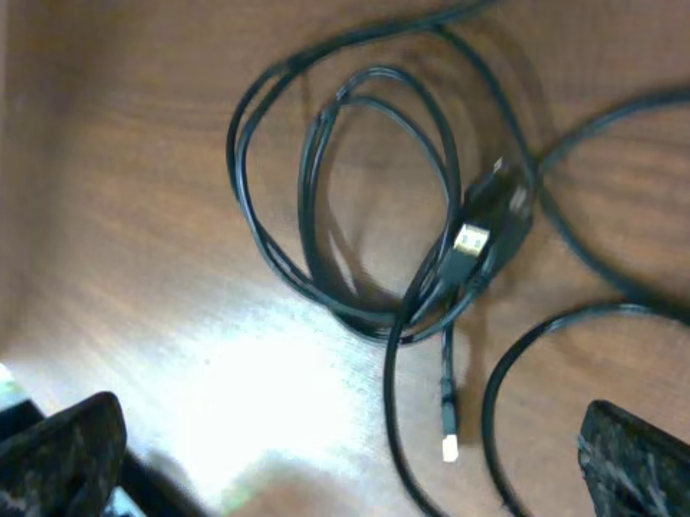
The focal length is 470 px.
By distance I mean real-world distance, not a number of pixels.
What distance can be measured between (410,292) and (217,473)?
24.6 centimetres

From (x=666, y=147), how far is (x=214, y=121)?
30.1 cm

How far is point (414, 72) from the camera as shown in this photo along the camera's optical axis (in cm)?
25.3

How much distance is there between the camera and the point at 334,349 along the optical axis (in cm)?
29.6

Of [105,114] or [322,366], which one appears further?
[105,114]

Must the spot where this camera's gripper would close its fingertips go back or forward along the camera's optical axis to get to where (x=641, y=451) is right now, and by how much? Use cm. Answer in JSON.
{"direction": "back", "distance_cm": 2.1}

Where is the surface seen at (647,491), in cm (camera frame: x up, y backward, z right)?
(-3.8, -7.5, 5.0)

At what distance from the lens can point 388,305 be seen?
0.269 meters

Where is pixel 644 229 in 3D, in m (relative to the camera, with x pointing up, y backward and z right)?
(0.012, -0.188, 0.123)

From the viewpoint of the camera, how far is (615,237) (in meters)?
0.195

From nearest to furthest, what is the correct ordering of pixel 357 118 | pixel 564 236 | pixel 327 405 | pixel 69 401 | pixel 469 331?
pixel 564 236 < pixel 469 331 < pixel 357 118 < pixel 327 405 < pixel 69 401

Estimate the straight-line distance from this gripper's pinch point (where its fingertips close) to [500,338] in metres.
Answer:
0.152

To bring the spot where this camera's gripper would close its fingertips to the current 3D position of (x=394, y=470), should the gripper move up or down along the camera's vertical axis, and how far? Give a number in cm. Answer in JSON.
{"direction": "down", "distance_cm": 8.9}

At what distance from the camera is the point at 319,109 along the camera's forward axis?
0.297 metres

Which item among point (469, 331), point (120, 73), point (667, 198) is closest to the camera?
point (667, 198)

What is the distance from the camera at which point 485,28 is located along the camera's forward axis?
22.7cm

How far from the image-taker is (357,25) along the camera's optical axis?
0.276 metres

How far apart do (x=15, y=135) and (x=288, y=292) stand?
562 mm

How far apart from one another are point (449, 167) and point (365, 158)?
58 millimetres

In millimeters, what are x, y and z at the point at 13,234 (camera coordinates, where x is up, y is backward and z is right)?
(34, -664, -468)

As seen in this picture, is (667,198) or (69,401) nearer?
(667,198)

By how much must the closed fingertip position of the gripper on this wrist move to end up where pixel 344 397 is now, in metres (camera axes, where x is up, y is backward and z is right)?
(-0.052, -0.197, -0.002)

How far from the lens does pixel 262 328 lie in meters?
0.338

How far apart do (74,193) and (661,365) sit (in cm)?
56.9

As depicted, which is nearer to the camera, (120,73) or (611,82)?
(611,82)

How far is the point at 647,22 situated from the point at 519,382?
16.5 centimetres

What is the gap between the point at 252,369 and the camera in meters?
0.346
